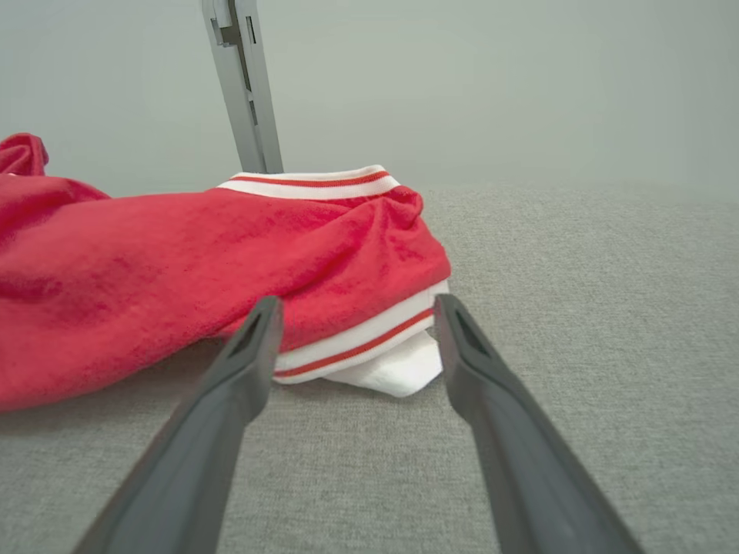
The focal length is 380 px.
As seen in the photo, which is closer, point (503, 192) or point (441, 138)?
point (503, 192)

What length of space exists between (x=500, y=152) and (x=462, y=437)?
0.596m

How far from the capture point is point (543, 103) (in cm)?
60.9

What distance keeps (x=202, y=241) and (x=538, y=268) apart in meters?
0.203

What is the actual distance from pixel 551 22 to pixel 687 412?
1.877 feet

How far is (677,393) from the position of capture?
178 mm

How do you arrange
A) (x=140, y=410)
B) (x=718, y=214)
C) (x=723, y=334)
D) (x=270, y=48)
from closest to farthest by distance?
(x=140, y=410) → (x=723, y=334) → (x=718, y=214) → (x=270, y=48)

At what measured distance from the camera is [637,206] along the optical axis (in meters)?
0.330

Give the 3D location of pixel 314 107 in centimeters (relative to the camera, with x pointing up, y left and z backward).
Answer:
(27.4, 8.9, -60.9)

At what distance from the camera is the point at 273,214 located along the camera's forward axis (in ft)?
0.592

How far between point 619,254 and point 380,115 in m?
0.454

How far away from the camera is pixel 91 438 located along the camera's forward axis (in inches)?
6.23

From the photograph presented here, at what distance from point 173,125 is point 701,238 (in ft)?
2.323

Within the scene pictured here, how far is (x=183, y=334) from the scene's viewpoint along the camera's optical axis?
15.5 cm

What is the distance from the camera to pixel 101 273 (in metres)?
0.153

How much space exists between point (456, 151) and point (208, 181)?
447mm

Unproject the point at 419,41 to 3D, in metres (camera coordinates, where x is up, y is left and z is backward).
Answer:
(0.342, -0.073, -0.555)

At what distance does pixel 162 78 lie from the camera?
0.581 metres

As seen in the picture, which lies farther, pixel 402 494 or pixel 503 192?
pixel 503 192

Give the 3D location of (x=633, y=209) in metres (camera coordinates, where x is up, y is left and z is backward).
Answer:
(0.055, -0.217, -0.325)

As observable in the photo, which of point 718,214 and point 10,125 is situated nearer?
point 718,214

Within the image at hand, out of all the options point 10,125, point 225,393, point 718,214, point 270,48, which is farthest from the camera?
point 10,125

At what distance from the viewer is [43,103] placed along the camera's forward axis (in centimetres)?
59.6
